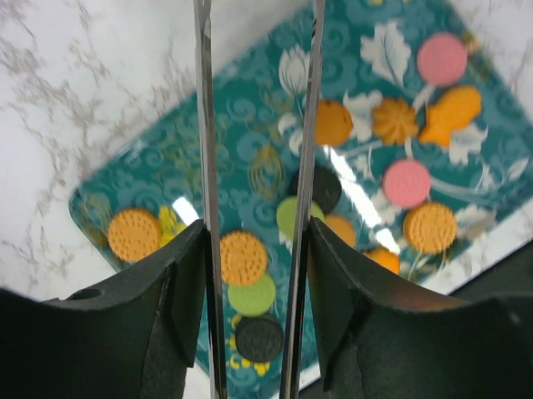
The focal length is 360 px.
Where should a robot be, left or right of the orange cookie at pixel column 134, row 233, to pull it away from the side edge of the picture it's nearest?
Right
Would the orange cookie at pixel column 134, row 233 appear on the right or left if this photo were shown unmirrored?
Left
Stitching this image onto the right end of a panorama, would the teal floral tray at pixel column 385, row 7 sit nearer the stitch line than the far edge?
No
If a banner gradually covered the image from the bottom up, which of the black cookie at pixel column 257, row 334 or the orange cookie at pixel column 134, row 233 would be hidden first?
The black cookie
